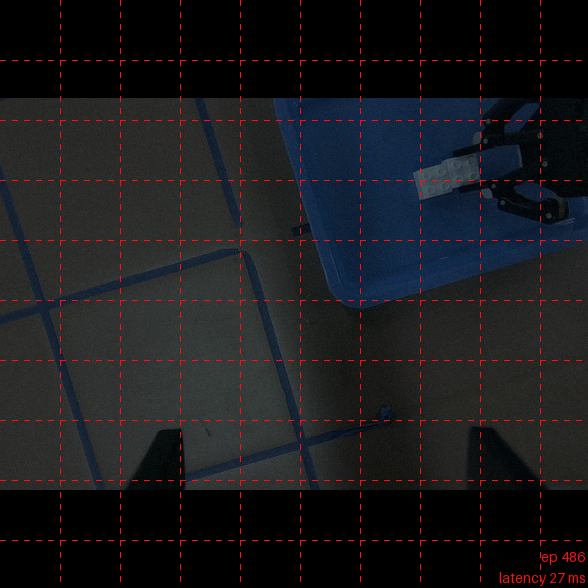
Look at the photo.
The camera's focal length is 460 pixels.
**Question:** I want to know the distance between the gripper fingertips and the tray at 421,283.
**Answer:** Around 0.371 metres

